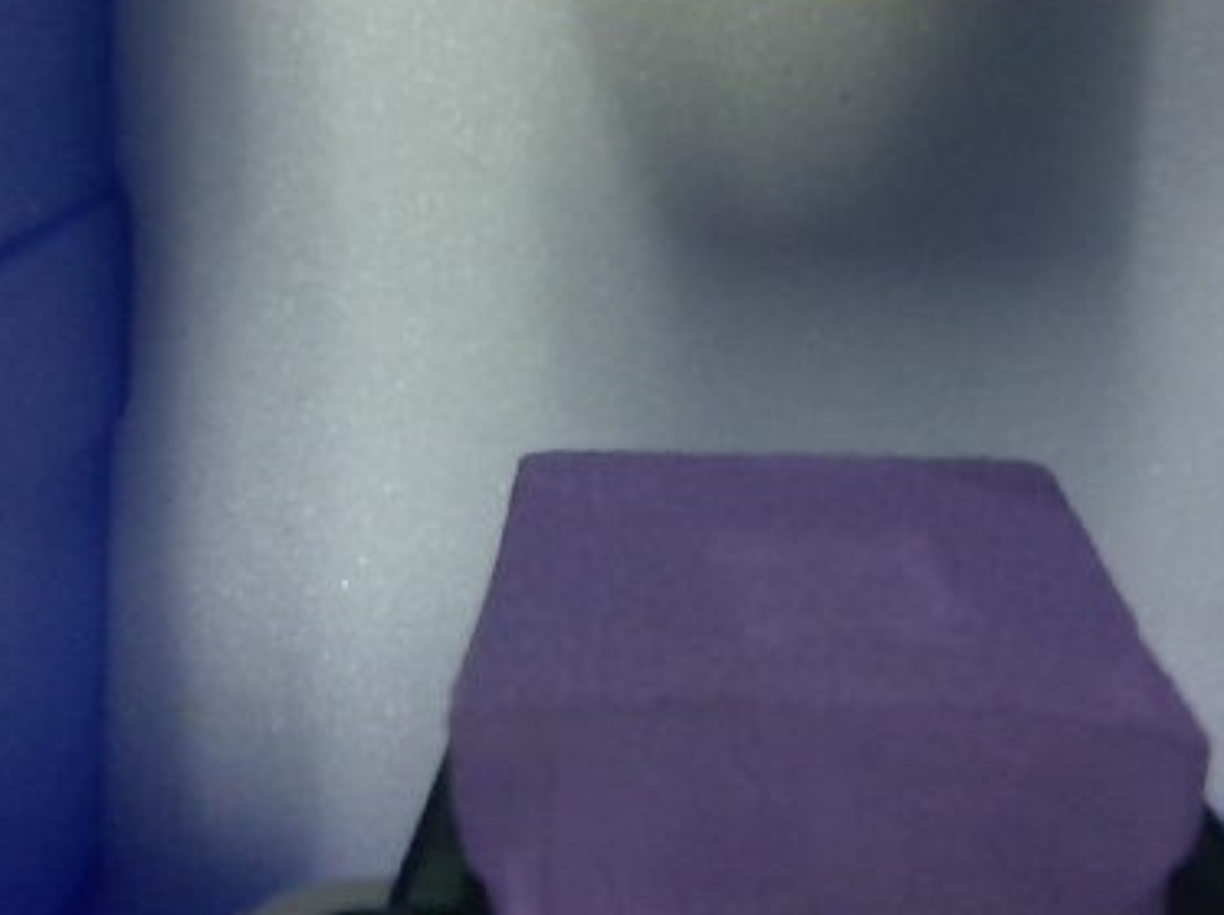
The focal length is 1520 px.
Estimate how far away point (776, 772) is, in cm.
11.9
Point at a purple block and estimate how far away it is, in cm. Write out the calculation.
Location: (828, 746)
Edges: (451, 741), (1202, 741)
Size in the image = 1202 - 451 = 751 px
Actual size ≈ 5.8 cm
Depth = focal length · actual size / size in the image = 1520 · 5.8 / 751 = 11.7 cm
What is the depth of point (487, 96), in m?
0.19
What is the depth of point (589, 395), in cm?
20.4
